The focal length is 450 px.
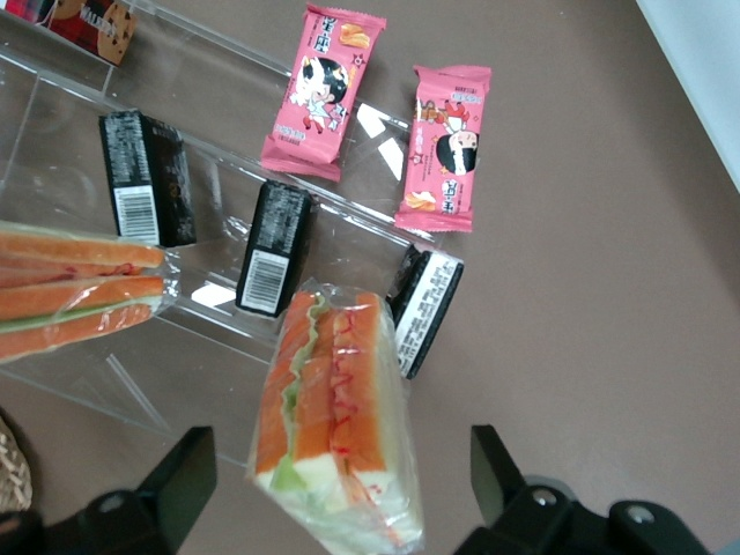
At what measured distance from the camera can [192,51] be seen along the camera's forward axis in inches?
14.28

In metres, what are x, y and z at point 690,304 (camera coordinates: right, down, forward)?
(0.292, 0.025, 0.407)

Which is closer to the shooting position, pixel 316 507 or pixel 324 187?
pixel 316 507

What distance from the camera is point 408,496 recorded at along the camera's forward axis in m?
0.16

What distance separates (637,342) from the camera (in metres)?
0.41

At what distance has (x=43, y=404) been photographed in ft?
1.30

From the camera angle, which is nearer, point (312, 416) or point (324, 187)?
point (312, 416)

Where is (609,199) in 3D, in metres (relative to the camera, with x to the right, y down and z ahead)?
(0.208, -0.070, 0.391)

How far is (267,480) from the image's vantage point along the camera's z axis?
14.4 centimetres

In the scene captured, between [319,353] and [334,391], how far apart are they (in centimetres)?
2.7

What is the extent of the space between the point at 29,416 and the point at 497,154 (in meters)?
0.48

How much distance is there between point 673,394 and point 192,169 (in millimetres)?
484

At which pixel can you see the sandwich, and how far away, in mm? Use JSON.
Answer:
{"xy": [328, 404], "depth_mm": 164}

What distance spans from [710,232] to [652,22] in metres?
0.19

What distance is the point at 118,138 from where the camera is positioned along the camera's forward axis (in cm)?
23.3

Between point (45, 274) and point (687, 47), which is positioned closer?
point (45, 274)

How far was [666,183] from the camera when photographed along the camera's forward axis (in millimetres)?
392

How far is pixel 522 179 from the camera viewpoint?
38.6 cm
